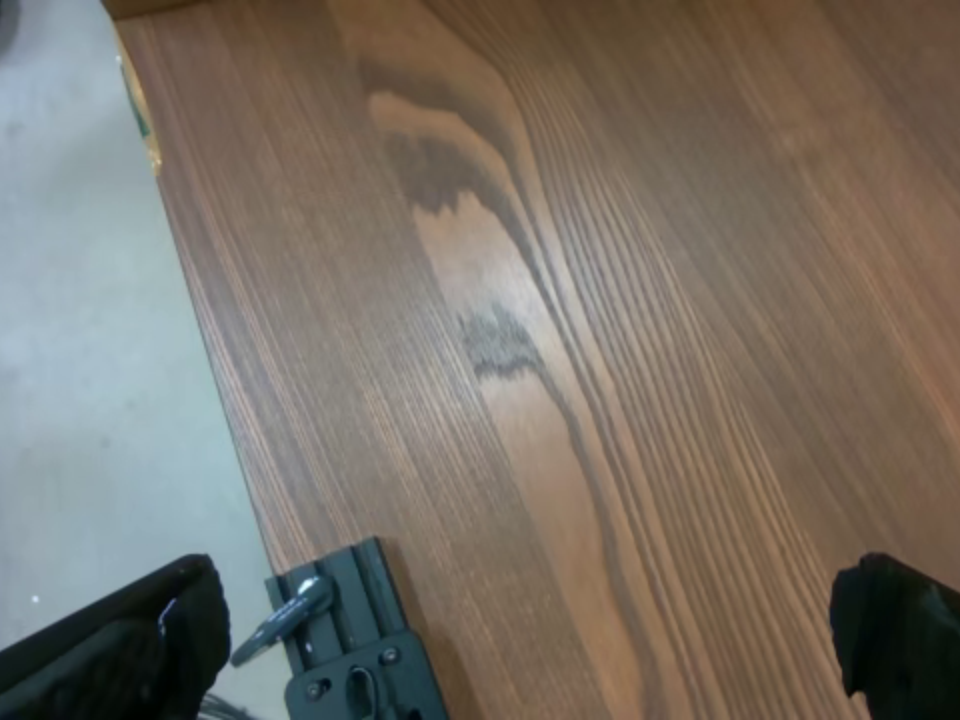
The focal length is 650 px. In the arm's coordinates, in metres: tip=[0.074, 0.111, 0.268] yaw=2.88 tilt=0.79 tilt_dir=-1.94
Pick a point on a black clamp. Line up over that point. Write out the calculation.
Black clamp: at (363, 679)
Going straight down, the gripper lands at: (482, 582)
Error right in the picture ≈ -0.058 m
Error up in the picture ≈ -0.047 m
Picture right, in the arm's axes = (cos(yaw), sin(yaw)) = (cos(2.88), sin(2.88)) = (-0.966, 0.259)
Picture up, in the arm's axes = (-sin(yaw), cos(yaw)) = (-0.259, -0.966)
Move = error right × picture right + error up × picture up = -0.058 × (-0.966, 0.259) + (-0.047) × (-0.259, -0.966) = (0.068, 0.030) m
New position = tip + move = (0.074, 0.111) + (0.068, 0.030) = (0.142, 0.141) m
Length of the move = √(0.068² + 0.030²) = 0.074 m
Already lined up (within 0.02 m)? 0.074 ≥ 0.02, so no
